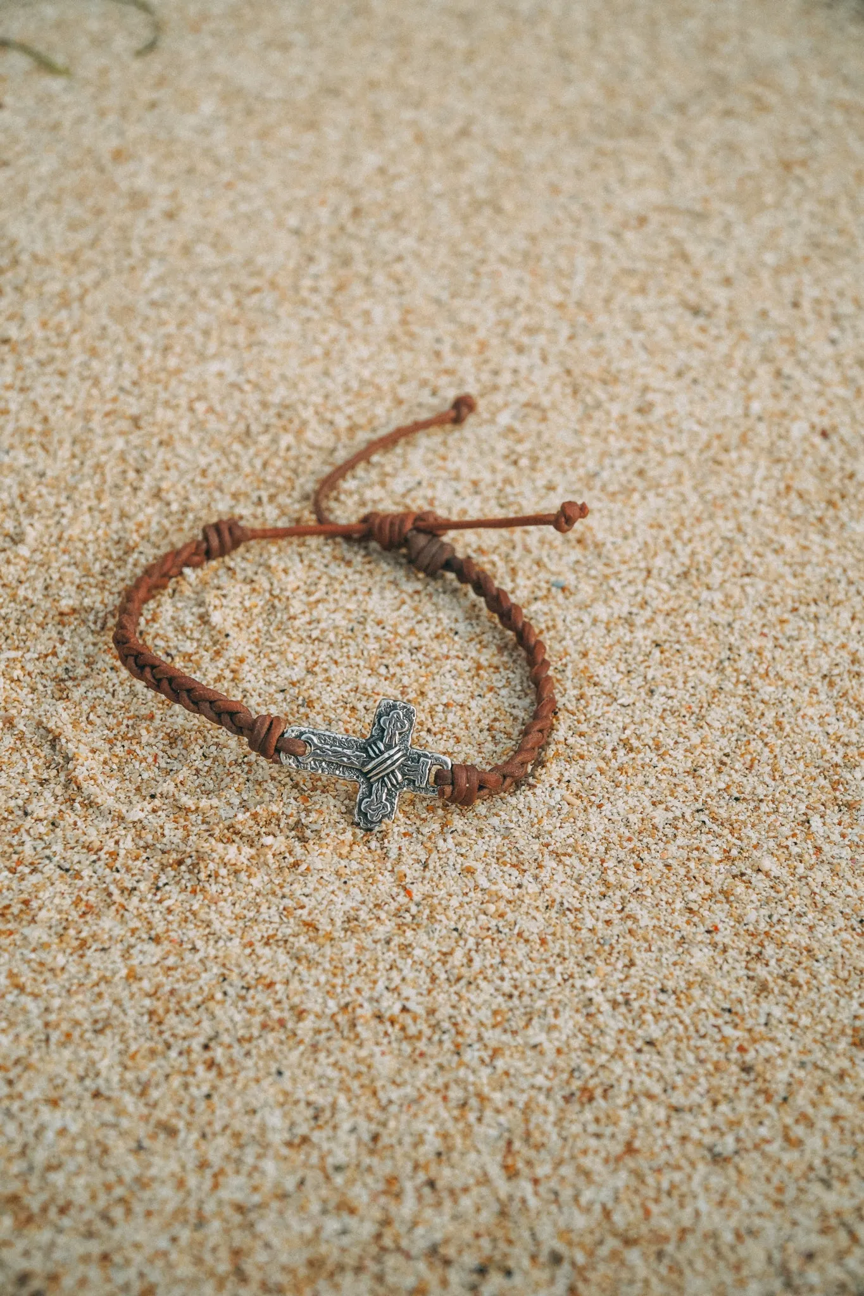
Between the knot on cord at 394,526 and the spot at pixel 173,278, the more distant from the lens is the spot at pixel 173,278.
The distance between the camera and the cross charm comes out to 217 millimeters.
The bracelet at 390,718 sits 220 millimeters from the camera.
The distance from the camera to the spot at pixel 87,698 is 234 millimeters.
